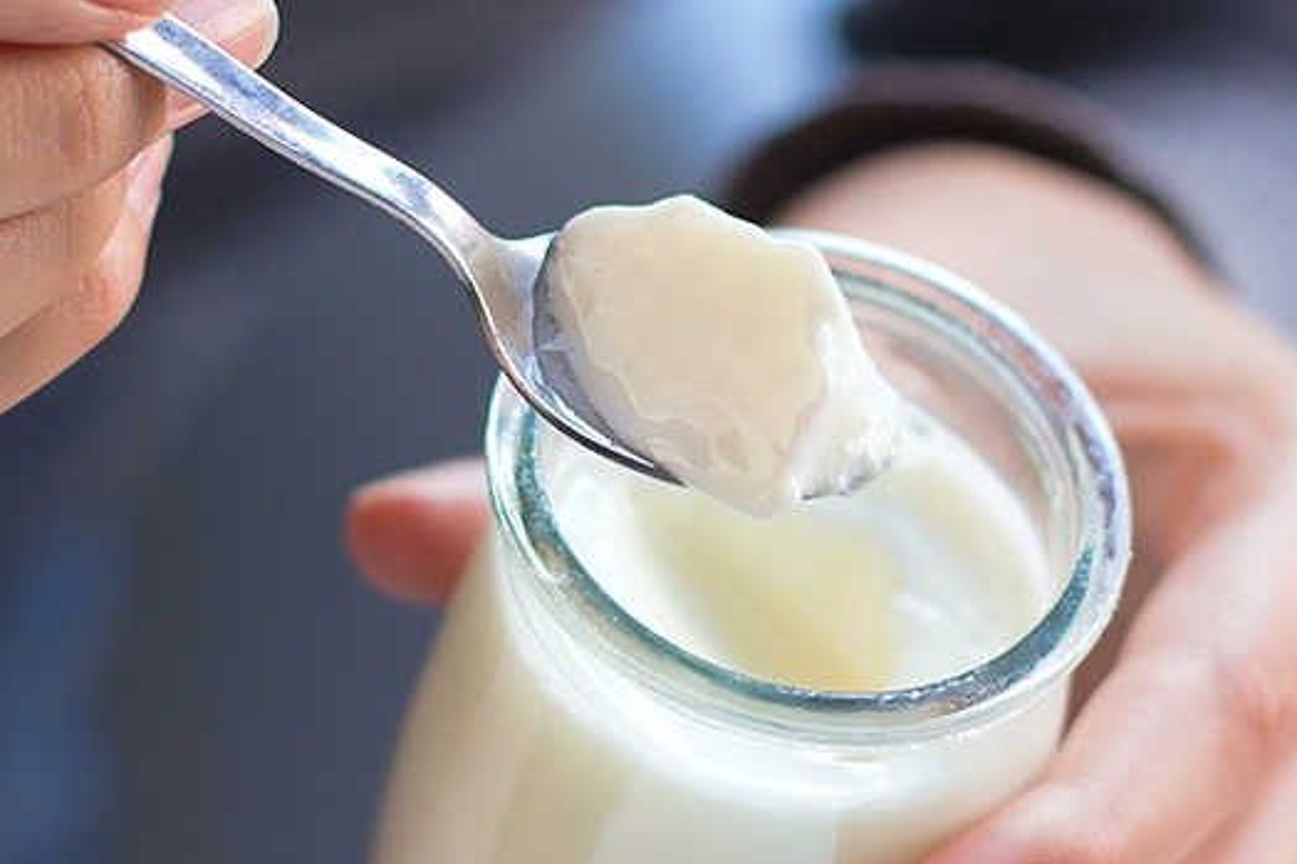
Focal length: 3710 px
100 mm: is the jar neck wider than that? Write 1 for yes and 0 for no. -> 0
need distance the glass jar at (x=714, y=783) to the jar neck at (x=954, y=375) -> approx. 59 mm
